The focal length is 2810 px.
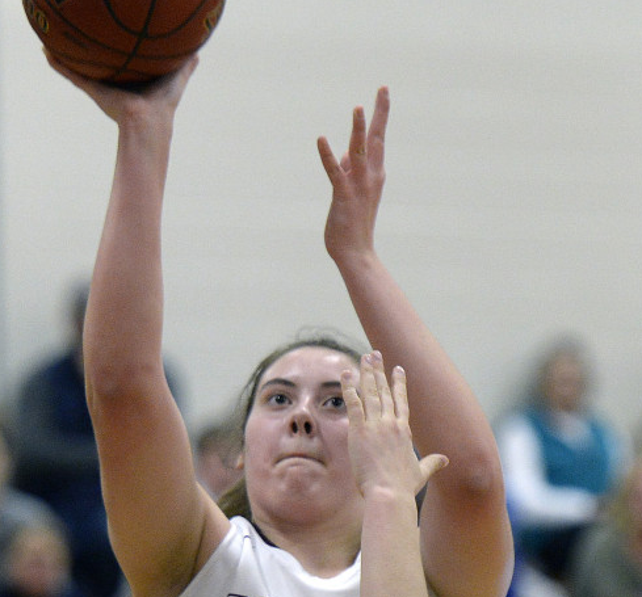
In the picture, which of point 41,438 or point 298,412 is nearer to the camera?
point 298,412

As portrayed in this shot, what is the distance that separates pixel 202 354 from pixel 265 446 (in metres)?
9.82

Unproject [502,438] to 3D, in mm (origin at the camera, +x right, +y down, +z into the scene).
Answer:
(962, 746, 14907)

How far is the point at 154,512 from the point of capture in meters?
4.55

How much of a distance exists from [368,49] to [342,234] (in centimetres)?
1069

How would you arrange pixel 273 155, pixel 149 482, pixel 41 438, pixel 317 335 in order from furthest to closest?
pixel 273 155 > pixel 41 438 > pixel 317 335 > pixel 149 482

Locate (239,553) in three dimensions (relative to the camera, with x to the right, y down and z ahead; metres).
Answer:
(-0.14, 0.45, 4.95)

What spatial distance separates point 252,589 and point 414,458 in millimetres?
580

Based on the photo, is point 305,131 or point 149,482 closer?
point 149,482

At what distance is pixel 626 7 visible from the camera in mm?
16561

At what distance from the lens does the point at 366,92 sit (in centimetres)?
1560

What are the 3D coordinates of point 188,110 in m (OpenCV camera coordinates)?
(-0.71, -1.00, 15.04)

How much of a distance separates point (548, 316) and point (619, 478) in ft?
6.53

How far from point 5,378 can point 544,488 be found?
277 cm

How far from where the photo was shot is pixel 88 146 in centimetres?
1459

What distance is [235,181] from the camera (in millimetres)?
15200

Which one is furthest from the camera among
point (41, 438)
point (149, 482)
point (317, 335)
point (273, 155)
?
point (273, 155)

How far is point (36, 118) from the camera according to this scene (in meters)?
14.5

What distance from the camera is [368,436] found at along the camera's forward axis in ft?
14.4

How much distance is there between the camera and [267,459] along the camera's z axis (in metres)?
5.17

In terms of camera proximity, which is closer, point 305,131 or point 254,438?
point 254,438

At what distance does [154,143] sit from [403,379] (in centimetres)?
57

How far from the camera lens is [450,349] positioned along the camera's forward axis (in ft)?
51.8
